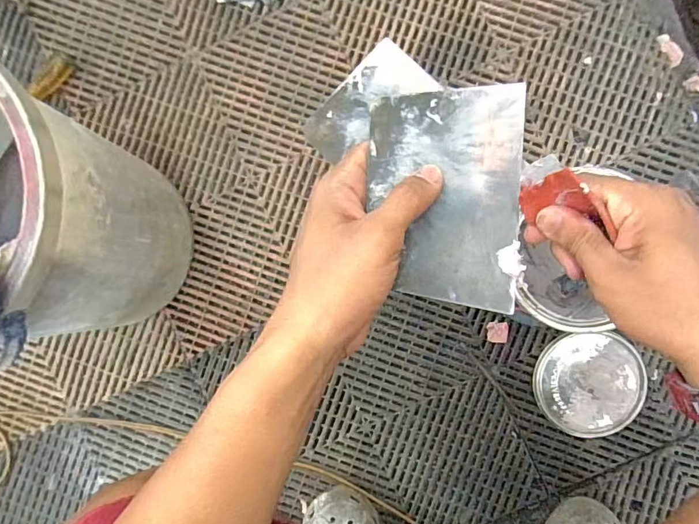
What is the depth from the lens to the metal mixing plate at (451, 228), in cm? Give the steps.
Edges: (447, 89), (447, 303)
True size across the line of sight ≈ 13.7 cm
Apparent size = 303 − 89 = 214 px
Focal length ≈ 460 px
Distance from the camera = focal length × true size / apparent size = 460 × 13.7 / 214 = 29.4 cm
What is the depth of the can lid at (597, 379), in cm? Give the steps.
Edges: (532, 385), (648, 385)
True size across the line of sight ≈ 16.7 cm
Apparent size = 648 − 532 = 116 px
Distance from the camera = focal length × true size / apparent size = 460 × 16.7 / 116 = 66.2 cm
